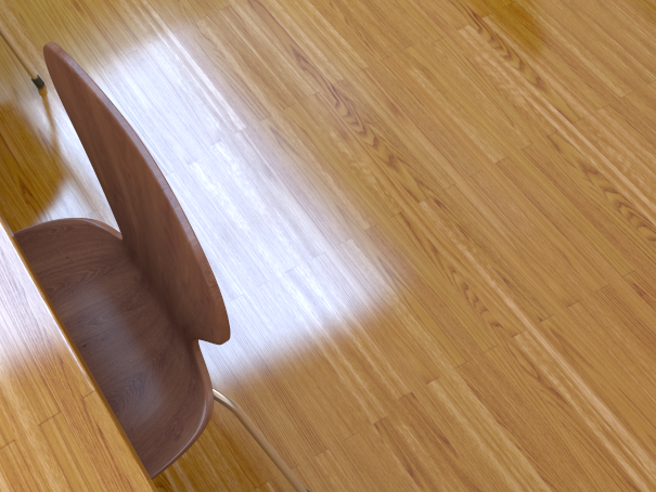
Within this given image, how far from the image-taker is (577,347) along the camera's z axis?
60.2 inches

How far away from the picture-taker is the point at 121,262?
1208mm

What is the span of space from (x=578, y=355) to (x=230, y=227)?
61 cm

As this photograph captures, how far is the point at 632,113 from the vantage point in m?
1.73

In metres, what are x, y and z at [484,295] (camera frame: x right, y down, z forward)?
(0.25, 0.08, 1.58)

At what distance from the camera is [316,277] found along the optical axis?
1616mm

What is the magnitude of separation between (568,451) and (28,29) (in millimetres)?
1313

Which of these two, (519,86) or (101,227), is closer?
(101,227)

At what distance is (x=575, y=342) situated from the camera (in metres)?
1.53

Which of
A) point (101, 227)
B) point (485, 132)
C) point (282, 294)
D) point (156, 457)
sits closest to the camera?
point (156, 457)

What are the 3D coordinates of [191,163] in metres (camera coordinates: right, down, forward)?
(-0.25, -0.15, 1.75)

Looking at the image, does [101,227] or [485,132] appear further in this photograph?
[485,132]

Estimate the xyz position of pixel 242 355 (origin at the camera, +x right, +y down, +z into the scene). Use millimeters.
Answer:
(-140, 179, 1558)

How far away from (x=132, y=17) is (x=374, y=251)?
0.73 metres

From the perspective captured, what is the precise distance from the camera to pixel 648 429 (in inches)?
57.5

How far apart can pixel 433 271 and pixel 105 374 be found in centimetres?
64

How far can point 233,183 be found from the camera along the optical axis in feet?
5.63

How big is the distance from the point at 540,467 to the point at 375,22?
0.90 metres

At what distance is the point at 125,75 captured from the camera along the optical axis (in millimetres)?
1855

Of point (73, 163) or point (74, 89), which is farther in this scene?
point (73, 163)

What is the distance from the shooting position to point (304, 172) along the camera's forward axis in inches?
67.7

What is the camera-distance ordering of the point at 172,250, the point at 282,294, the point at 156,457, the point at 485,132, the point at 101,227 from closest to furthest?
1. the point at 172,250
2. the point at 156,457
3. the point at 101,227
4. the point at 282,294
5. the point at 485,132

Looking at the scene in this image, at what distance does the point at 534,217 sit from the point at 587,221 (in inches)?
3.4
